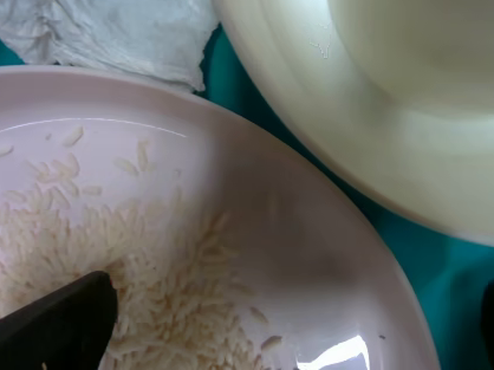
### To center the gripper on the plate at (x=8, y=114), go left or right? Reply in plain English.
The side of the gripper that the plate at (x=8, y=114) is on is the left.

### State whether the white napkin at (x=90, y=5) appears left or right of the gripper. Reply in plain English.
With respect to the fingers, the white napkin at (x=90, y=5) is located on the left.

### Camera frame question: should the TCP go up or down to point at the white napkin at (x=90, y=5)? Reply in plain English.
In this camera frame, the fingers aim at the white napkin at (x=90, y=5) once they move up.

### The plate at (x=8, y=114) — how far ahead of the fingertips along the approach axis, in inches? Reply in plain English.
Along the tool axis, the plate at (x=8, y=114) sits beyond the tool tip by 0.9 inches.

